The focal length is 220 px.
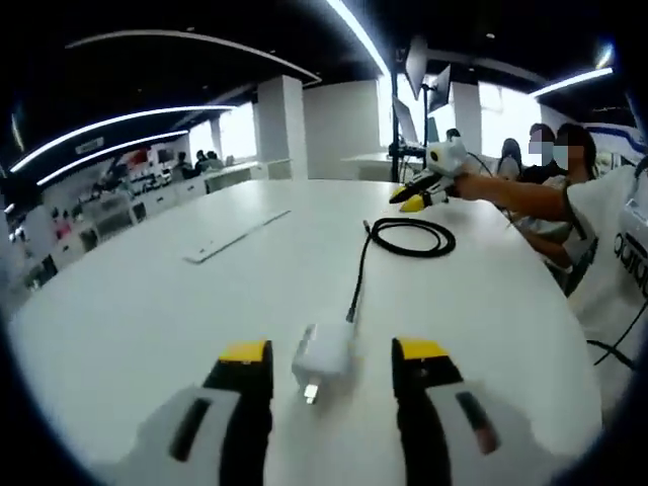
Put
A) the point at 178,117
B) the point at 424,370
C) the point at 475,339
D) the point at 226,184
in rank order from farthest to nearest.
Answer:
the point at 178,117 > the point at 226,184 > the point at 475,339 > the point at 424,370

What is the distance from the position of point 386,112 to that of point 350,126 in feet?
3.12

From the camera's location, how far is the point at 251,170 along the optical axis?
2.85 meters

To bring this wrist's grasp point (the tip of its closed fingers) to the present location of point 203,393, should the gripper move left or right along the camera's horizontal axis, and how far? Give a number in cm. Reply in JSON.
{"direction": "left", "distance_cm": 4.5}

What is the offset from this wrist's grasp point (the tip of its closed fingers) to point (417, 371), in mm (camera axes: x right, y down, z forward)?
(39, 2, -55)

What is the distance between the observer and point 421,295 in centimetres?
22.3

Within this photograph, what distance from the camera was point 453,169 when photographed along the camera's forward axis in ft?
1.15

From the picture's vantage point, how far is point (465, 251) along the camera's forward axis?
298 millimetres

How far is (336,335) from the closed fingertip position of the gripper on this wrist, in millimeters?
24

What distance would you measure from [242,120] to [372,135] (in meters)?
3.61

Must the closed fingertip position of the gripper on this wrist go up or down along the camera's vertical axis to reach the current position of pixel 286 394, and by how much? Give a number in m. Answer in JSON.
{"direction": "down", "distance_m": 0.065}

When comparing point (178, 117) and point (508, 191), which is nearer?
point (508, 191)

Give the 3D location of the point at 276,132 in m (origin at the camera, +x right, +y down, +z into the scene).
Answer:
(-1.107, -2.367, 4.072)

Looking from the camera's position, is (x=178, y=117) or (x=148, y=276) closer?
(x=148, y=276)

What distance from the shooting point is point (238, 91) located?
3951mm

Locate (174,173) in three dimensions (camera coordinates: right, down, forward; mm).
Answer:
(-2435, -1086, 2611)

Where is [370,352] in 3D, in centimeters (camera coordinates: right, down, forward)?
(3.6, 9.4, 16.3)

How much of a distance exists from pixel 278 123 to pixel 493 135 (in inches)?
193.24

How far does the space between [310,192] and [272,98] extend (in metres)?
4.36

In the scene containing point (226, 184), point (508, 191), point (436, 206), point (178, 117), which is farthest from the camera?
point (178, 117)

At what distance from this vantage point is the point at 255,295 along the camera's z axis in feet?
0.80

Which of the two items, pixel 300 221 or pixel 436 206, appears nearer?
pixel 300 221

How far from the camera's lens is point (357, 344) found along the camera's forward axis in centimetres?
17.2

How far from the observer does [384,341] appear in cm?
17.2

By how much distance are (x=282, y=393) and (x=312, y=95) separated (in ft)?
20.01

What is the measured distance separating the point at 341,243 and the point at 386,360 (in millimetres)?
225

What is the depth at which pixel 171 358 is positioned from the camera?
14.5cm
